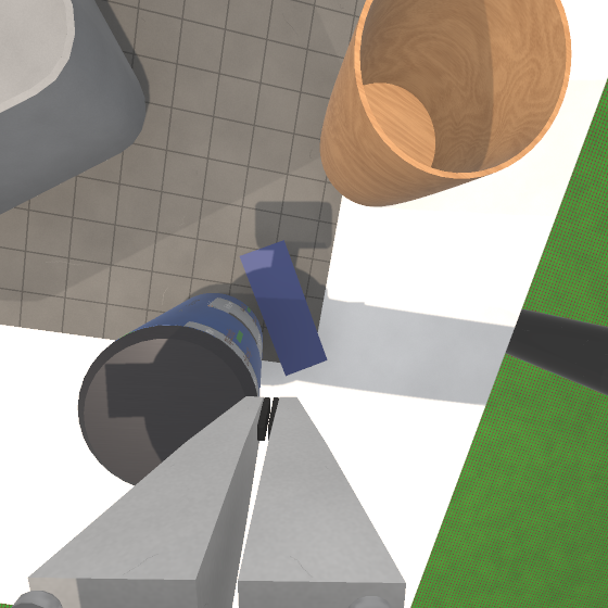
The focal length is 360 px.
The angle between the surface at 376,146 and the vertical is 0°.
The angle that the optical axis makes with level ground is 80°.
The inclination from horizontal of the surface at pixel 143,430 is 0°.
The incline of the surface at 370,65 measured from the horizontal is 87°.
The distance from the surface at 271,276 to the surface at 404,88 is 6 inches.
